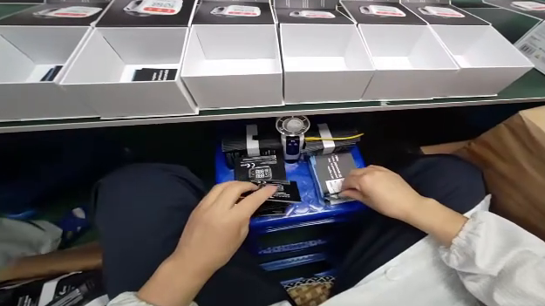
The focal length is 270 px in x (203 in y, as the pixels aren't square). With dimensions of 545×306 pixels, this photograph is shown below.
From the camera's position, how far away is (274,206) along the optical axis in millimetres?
496

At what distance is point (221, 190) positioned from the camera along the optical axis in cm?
36.1

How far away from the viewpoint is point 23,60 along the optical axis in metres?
0.40

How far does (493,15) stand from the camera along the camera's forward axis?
99.1 centimetres

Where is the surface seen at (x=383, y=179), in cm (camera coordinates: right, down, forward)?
(16.2, 5.0, 39.3)

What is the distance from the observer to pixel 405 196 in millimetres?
370

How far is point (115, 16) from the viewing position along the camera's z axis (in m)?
0.35

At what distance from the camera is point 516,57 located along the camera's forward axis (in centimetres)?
32.5

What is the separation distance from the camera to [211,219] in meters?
0.34

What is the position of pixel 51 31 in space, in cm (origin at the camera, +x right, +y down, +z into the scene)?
(-31.6, -23.2, 39.9)

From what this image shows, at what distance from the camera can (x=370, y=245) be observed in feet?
1.54
